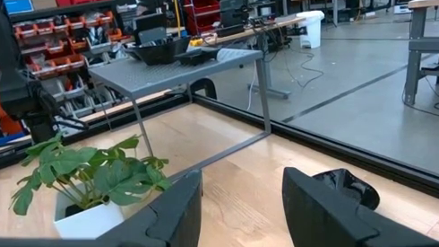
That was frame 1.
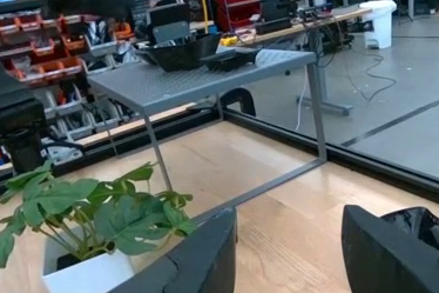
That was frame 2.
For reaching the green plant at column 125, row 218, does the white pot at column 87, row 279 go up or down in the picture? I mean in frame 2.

up

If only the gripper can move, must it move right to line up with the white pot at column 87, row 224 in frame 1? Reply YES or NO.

NO

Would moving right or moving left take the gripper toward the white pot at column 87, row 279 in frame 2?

left

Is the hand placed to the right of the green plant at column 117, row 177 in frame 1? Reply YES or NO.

YES

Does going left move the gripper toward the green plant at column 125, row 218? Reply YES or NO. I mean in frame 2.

YES

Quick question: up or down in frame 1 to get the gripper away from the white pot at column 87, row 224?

up

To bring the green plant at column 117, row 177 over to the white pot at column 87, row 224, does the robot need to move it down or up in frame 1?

down

